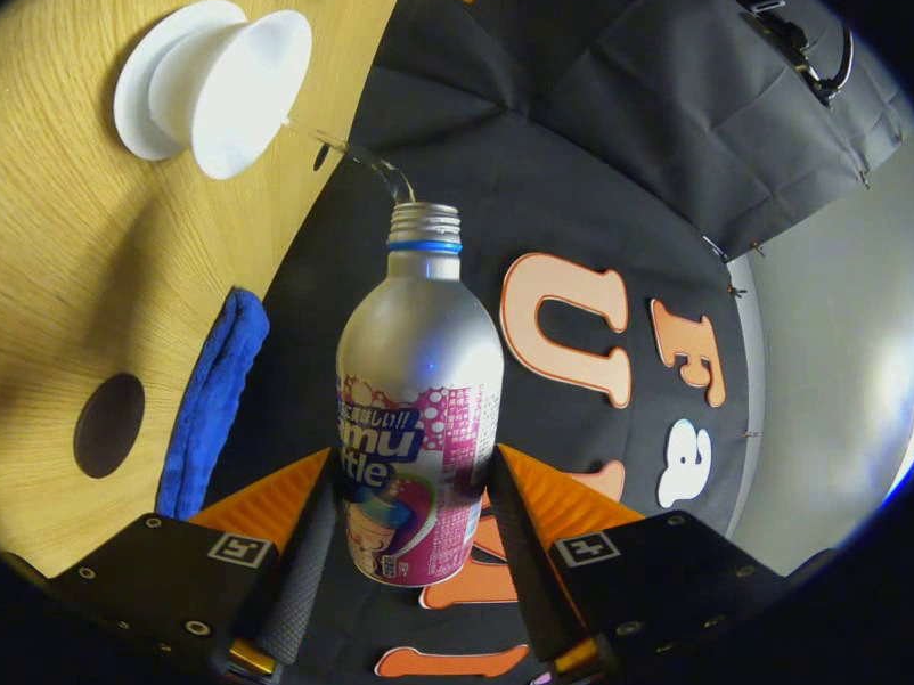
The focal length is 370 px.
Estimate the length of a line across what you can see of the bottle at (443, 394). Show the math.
Real size ≈ 5.3 cm
Edge pixels: (338, 393), (501, 396)
Size in pixels = sqrt((501 - 338)^2 + (396 - 393)^2) = 163 px
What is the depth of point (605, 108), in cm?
70.5
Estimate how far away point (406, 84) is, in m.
0.631
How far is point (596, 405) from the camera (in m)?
0.523
